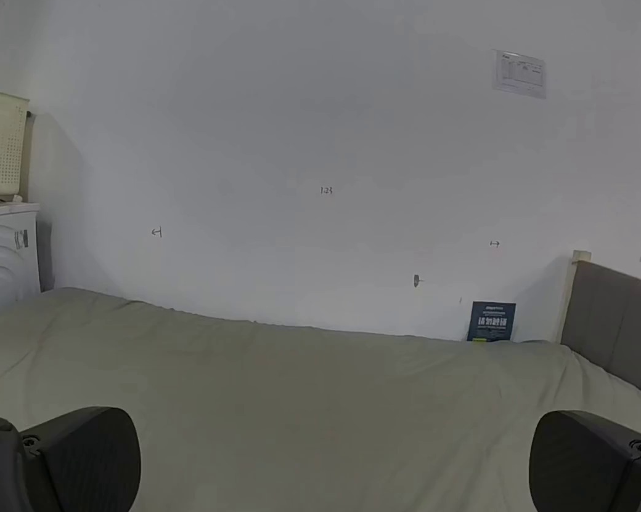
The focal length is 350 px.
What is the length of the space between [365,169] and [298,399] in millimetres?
780

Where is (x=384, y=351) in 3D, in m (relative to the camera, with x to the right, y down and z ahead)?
(0.192, 0.287, 1.014)

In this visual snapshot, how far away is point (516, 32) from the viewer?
1.02 metres

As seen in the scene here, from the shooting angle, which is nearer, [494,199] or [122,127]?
[494,199]

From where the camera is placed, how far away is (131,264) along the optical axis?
4.328 feet

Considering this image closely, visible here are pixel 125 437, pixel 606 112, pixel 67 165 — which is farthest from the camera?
pixel 67 165

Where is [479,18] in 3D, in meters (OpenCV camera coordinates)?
(0.592, -0.897, 1.030)

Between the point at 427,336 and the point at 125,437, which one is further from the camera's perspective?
the point at 427,336

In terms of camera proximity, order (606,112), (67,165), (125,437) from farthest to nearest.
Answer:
(67,165)
(606,112)
(125,437)

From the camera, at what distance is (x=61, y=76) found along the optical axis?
123.7 centimetres

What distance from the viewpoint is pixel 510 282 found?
1171 mm

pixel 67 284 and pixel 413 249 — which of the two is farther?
pixel 67 284

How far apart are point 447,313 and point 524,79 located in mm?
936

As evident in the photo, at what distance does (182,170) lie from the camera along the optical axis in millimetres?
1239

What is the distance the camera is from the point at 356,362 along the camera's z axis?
934 millimetres

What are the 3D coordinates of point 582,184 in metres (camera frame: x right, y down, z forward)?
(0.999, -0.268, 1.075)

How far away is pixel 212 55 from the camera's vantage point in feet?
3.80

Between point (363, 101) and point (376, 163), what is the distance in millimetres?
227

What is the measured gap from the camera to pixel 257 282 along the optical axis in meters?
1.27

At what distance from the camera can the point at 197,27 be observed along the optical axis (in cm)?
114.5

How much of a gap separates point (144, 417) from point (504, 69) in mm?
1512

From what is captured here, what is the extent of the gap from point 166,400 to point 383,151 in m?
0.99

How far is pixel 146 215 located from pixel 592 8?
208.0cm
